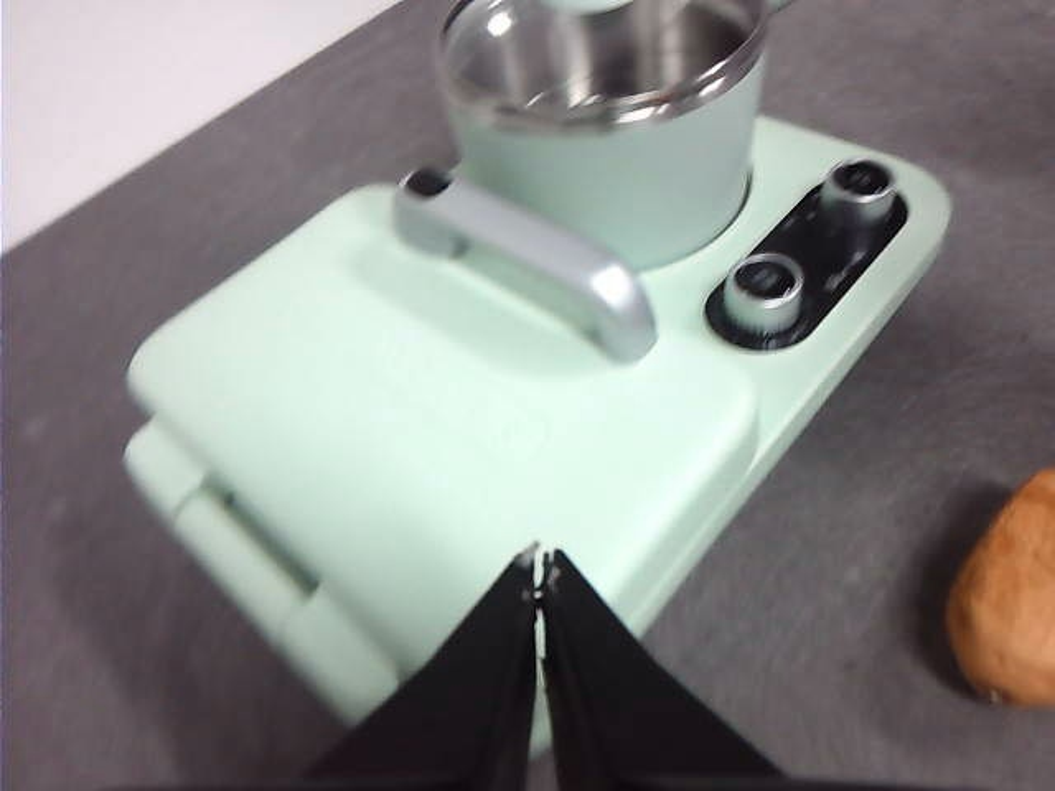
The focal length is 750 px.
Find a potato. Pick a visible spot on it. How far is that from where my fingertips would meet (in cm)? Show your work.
Where the fingertips would meet: pixel (545, 576), depth: about 12.3 cm
Potato: pixel (1001, 600), depth: about 26.9 cm
Forward = object depth - fingertip depth = 26.9 - 12.3 = 14.6 cm
Right of the fingertips: about 16.4 cm
Down from the fingertips: about 4.4 cm
Total distance = sqrt(forward^2 + right^2 + down^2) = sqrt(14.6^2 + 16.4^2 + 4.4^2) = 22.4 cm
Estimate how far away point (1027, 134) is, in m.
0.483
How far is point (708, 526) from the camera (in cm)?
29.2
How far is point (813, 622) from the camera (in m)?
0.316
